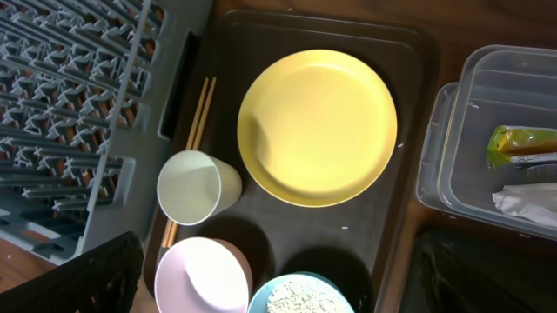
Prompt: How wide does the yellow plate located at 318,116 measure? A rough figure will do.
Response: 18 cm

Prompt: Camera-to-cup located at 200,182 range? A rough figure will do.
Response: 35 cm

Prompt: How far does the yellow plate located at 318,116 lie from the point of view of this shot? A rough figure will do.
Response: 34 cm

